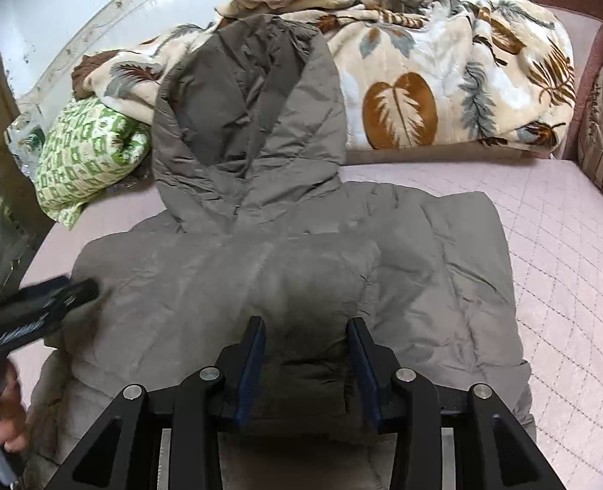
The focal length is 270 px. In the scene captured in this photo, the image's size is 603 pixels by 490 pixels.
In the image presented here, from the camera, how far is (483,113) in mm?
269

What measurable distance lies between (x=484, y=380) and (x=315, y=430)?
0.335 ft

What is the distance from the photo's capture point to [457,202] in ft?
0.614

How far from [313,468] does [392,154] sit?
0.386 meters

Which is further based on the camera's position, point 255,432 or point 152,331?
point 152,331

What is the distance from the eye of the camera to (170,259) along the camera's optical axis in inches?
8.71

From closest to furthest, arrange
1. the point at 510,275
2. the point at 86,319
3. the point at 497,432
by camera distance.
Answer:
the point at 497,432 < the point at 510,275 < the point at 86,319

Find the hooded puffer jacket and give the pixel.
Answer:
(292, 267)

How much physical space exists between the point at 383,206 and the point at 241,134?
0.725ft

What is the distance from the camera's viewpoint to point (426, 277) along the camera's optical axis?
0.512 feet

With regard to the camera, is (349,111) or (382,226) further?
(349,111)

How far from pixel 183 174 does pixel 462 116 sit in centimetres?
38.9

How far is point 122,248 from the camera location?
0.258 meters

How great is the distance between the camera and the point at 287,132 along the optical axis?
29.1cm

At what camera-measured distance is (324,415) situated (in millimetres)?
121

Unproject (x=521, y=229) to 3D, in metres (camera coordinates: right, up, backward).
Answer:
(0.258, 0.022, -0.231)

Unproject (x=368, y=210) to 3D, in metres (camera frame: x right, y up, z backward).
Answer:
(0.066, 0.034, -0.255)

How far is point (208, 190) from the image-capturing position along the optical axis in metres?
0.337
